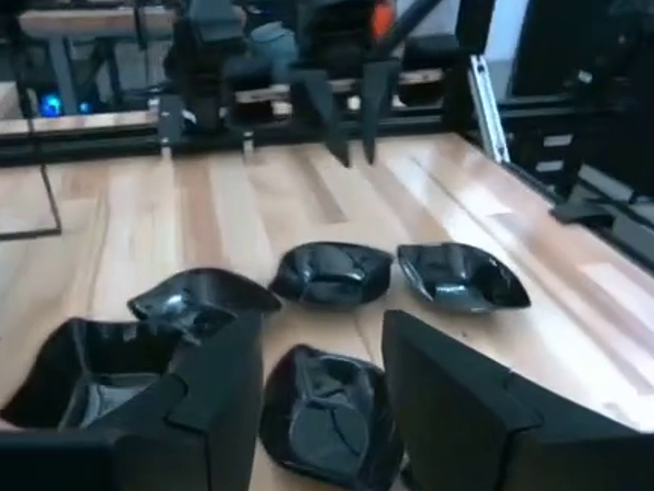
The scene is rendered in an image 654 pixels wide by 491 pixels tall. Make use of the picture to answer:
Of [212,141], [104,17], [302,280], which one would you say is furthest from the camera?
[104,17]

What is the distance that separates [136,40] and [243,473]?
1.94 metres

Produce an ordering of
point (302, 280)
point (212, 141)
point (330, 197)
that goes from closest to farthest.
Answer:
1. point (302, 280)
2. point (330, 197)
3. point (212, 141)

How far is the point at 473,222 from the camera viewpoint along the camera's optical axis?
1.732ft

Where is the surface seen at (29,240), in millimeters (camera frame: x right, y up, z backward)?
(-293, 5, -454)

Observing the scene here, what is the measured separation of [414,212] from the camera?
542mm

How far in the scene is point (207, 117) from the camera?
63.0 cm

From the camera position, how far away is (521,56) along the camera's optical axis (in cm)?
290.0

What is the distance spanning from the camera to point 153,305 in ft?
1.14

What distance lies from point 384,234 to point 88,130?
1.467ft

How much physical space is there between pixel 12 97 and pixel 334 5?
27.3cm

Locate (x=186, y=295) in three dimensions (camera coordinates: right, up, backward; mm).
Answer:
(-106, -37, -360)

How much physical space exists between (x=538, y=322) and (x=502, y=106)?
1.592ft

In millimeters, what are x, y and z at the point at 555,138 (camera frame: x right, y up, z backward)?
(349, 166, -790)

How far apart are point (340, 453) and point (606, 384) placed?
0.20 m

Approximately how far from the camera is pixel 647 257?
1.568 ft

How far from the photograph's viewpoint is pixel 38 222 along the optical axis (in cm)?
48.4

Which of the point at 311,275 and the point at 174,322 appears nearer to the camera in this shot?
the point at 174,322

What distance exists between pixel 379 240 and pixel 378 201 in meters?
0.08

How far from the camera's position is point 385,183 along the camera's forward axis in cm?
59.7

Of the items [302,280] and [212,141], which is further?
[212,141]

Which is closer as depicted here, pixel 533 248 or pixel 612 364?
pixel 612 364

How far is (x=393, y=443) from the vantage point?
0.903 ft
